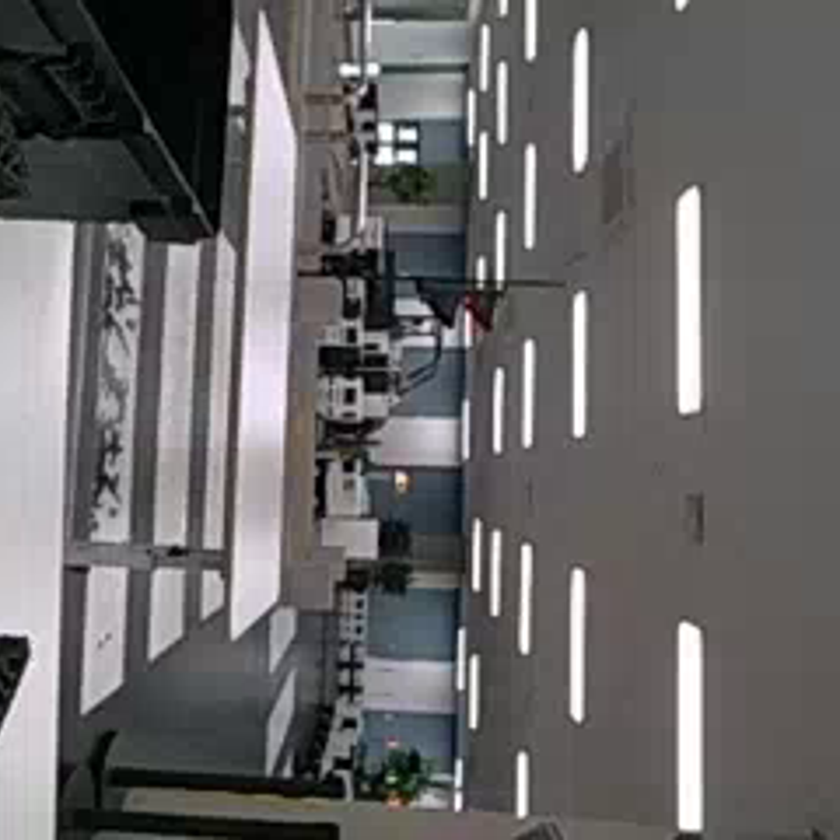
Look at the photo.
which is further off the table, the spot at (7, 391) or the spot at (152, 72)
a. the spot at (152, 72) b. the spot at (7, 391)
a
